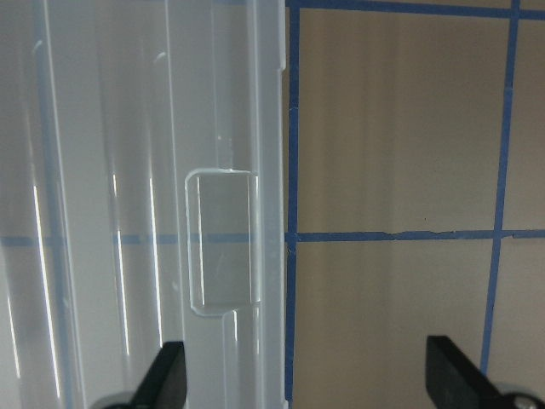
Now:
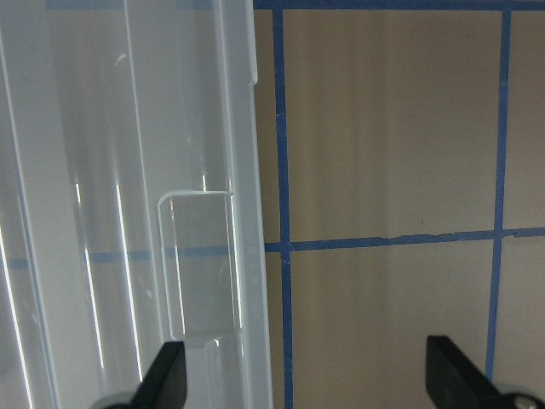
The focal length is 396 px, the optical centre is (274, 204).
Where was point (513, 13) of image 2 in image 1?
[520, 21]
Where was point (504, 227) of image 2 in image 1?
[504, 228]
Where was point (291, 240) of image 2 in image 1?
[298, 231]
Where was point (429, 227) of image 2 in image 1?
[432, 225]
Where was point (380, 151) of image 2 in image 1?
[387, 148]
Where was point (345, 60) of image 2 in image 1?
[357, 59]
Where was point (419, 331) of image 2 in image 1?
[418, 326]
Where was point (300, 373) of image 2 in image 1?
[300, 362]
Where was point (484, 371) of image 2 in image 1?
[480, 368]
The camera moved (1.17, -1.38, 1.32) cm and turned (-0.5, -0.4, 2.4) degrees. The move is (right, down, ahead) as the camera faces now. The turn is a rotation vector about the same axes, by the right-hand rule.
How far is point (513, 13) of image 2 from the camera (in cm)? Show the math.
Match in image 1: (520, 21)
Lens distortion: small
Corrected for the turn = (520, 21) rotated by (0.5, 0.4, -2.4) degrees = (517, 6)
Shift in y = 6 - 13 = -7 px, too small to triangulate
Depth ≈ 40.1 cm
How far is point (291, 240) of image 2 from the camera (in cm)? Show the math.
Match in image 1: (298, 231)
Lens distortion: small
Corrected for the turn = (298, 231) rotated by (0.5, 0.4, -2.4) degrees = (302, 226)
Shift in y = 226 - 240 = -14 px
Pixels from centre = 226 - 204 = 22 px
Depth = (focal length * move down - pixels from centre * move ahead) / shift = (396 * (-1.38) - 22 * 1.32) / (-14) = (-546.48 - 29.04) / (-14) = -575.52 / (-14) = 41.1 cm
